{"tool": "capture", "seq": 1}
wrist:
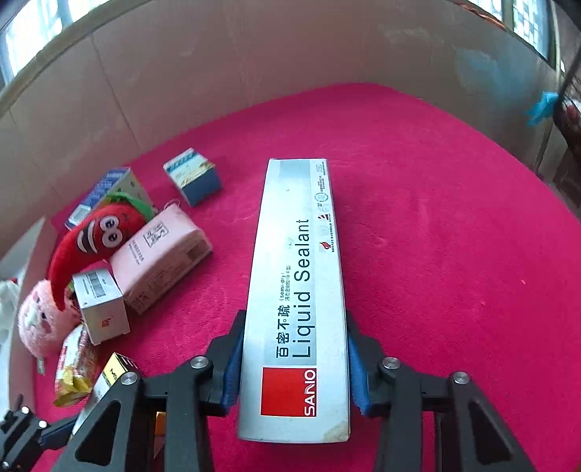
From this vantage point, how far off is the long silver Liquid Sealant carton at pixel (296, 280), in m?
0.111
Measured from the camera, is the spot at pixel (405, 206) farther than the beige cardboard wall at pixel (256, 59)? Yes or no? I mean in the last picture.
No
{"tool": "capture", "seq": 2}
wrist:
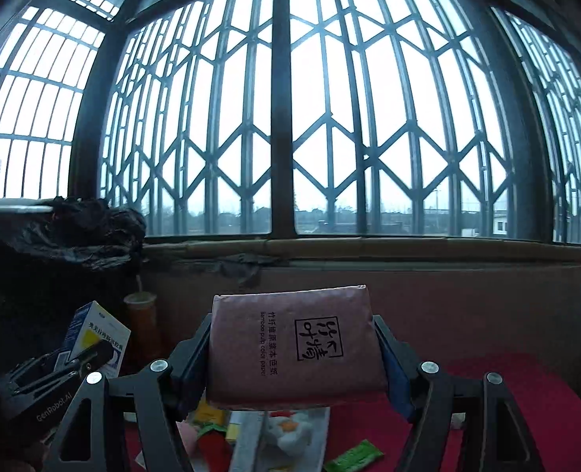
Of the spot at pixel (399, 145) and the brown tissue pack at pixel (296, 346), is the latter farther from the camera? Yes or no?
No
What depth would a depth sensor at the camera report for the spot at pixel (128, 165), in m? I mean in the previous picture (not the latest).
0.335
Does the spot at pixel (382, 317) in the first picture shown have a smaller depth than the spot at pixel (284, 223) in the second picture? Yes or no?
Yes
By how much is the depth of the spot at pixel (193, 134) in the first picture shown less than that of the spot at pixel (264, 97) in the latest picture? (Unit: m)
0.395
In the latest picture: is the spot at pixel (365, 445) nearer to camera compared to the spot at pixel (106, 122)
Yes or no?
Yes
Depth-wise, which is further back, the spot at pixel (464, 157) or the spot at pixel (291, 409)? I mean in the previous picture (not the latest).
spot at pixel (464, 157)
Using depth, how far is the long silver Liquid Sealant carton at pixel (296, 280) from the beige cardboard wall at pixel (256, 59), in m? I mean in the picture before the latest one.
0.387
